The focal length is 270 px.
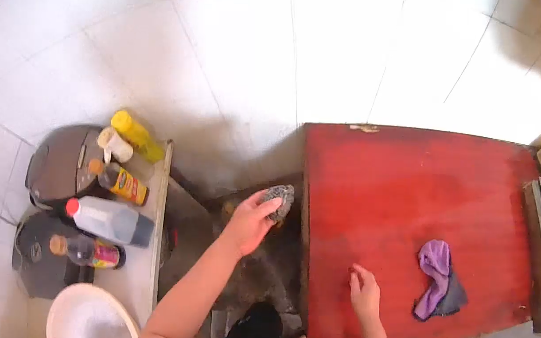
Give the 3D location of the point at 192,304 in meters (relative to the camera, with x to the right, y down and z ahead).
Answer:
(-0.115, 0.202, 0.360)

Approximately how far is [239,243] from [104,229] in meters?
0.34

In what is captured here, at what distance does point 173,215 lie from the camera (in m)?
1.05

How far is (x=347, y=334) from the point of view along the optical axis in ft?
1.92

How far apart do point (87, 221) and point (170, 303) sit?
0.34 metres

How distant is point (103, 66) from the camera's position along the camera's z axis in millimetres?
507

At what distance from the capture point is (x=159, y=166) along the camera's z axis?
789 millimetres

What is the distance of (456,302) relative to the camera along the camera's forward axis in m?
0.51

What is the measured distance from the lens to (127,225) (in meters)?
0.59

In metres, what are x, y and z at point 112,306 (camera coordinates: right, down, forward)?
(-0.432, 0.368, 0.585)

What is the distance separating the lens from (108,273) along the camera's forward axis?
2.183 ft

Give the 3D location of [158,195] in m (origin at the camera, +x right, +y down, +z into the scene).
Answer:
(-0.331, 0.073, 0.761)

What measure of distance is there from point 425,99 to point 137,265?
36.56 inches

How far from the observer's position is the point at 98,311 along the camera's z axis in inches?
22.28

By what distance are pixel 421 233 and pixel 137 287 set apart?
2.583 ft

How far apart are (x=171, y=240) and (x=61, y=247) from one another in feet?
2.19

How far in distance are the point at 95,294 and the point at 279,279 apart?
3.043ft

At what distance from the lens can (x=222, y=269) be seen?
39.9 cm
